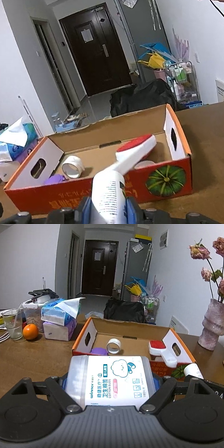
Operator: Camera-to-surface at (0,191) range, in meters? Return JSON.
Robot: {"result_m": 0.45}
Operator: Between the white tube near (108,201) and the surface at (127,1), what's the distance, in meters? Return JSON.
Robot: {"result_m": 3.05}
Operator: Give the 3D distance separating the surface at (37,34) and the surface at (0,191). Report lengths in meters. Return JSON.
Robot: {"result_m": 3.58}
